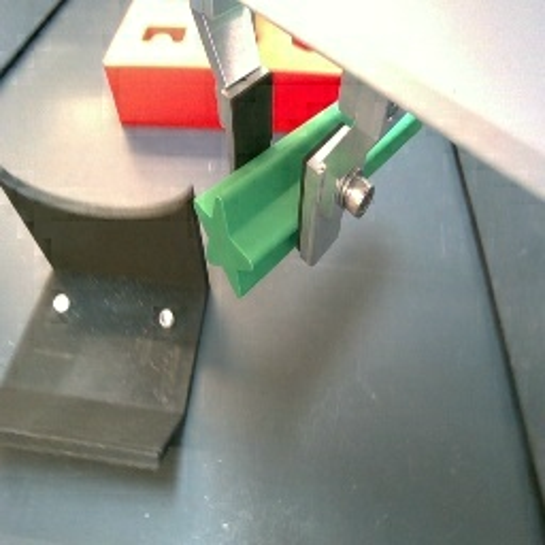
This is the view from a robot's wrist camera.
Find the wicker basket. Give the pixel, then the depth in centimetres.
This photo doesn't show any wicker basket.
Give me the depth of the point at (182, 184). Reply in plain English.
The camera is separated from the point at (182, 184) by 30.1cm.
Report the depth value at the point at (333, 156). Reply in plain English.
The point at (333, 156) has a depth from the camera of 10.5cm.
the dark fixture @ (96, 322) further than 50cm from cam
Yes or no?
No
